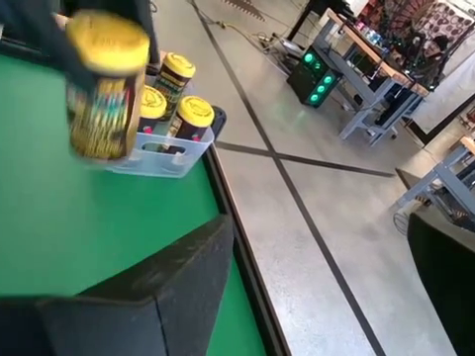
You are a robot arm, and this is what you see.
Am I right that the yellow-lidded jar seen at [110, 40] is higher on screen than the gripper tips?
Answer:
yes
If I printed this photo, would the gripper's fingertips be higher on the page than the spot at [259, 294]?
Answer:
yes
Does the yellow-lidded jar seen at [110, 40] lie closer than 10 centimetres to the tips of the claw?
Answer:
no
